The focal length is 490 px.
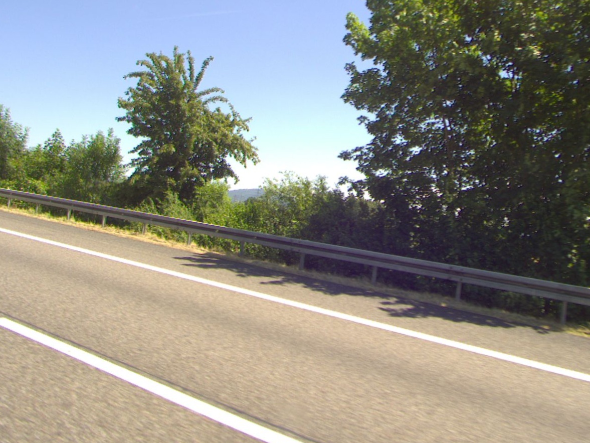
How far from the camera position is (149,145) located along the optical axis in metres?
19.6

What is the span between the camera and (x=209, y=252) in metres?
13.8

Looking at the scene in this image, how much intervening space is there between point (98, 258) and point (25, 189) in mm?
15481

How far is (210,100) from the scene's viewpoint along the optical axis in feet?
65.1

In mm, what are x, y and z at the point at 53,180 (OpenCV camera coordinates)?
(-10221, -1679, 21965)

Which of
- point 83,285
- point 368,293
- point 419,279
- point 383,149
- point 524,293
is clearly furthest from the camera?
point 383,149

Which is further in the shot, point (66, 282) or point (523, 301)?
point (523, 301)

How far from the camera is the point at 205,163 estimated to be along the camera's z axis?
21401 millimetres

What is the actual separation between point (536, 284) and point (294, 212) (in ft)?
29.7

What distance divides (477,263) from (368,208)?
14.3 feet

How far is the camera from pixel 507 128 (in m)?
11.7

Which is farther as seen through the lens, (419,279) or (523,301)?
(419,279)

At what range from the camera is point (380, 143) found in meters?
13.8

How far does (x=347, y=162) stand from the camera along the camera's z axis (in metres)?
14.0

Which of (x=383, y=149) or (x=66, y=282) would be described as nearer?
(x=66, y=282)

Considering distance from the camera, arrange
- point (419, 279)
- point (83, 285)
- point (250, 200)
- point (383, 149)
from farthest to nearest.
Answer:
point (250, 200) → point (383, 149) → point (419, 279) → point (83, 285)

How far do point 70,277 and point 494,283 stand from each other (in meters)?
7.47

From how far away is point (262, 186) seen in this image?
54.6 feet

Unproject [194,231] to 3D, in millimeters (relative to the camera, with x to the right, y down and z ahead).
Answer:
(-2756, 268, 14024)

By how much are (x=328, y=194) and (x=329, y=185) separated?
1.38 feet

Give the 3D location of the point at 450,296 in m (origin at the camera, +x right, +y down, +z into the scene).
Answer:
(3.77, 1.76, 11.75)

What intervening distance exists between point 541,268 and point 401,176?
214 inches

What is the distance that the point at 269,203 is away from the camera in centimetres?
1739
